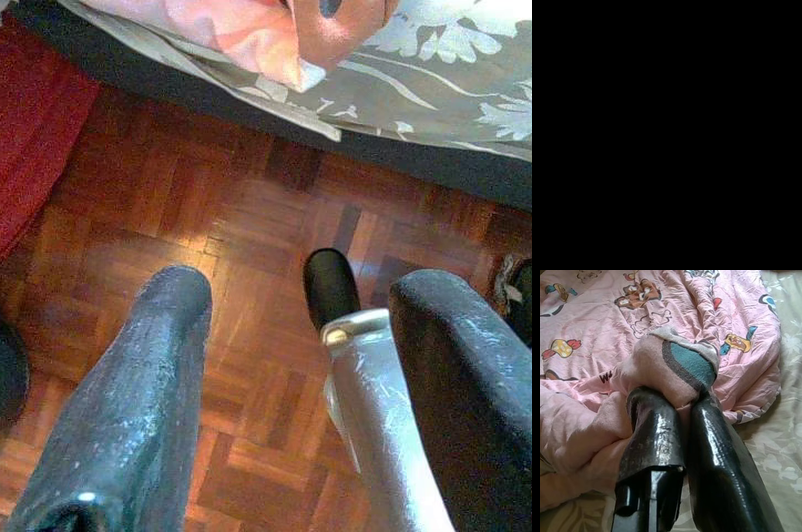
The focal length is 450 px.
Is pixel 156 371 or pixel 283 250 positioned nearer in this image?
pixel 156 371

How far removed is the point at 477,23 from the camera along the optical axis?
0.811ft

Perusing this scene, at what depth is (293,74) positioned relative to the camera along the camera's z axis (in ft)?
0.827

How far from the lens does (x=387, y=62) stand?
11.82 inches

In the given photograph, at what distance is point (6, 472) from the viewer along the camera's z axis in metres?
0.724

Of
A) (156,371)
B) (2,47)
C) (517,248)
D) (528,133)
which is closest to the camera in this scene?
(156,371)

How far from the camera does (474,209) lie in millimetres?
643

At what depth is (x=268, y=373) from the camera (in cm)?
68.0

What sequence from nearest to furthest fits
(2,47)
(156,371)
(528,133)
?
(156,371) < (528,133) < (2,47)

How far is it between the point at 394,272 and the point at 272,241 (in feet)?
0.605

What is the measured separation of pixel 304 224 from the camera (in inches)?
26.11

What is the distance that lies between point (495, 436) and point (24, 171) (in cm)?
65.2

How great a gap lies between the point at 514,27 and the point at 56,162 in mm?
588

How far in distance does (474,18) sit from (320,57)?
0.092 metres

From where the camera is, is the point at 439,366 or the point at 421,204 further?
the point at 421,204

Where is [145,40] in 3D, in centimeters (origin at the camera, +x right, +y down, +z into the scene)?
(-10.4, -19.5, 38.6)

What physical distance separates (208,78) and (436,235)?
40.7cm

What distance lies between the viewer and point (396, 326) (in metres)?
0.102

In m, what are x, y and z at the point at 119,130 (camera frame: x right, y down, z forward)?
(-0.220, -0.204, 0.672)

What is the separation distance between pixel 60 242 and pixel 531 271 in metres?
0.693

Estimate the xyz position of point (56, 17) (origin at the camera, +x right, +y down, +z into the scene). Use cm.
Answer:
(-18.7, -22.2, 39.9)

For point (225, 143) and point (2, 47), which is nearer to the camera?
point (2, 47)

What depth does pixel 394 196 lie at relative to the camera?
65.0 cm
